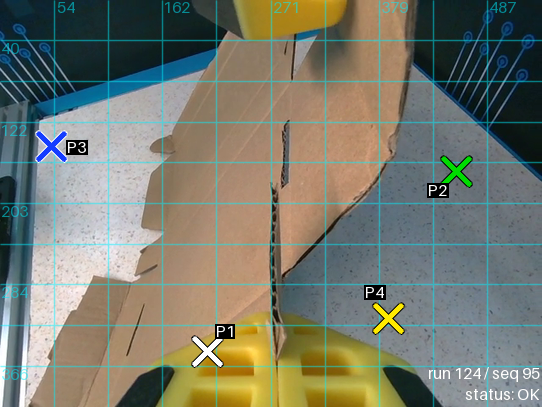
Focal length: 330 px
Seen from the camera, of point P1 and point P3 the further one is point P3.
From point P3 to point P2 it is 26.6 inches.
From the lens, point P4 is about 14.8 inches away.
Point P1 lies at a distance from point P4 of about 13.9 inches.
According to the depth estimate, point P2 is 18.9 inches from the camera.
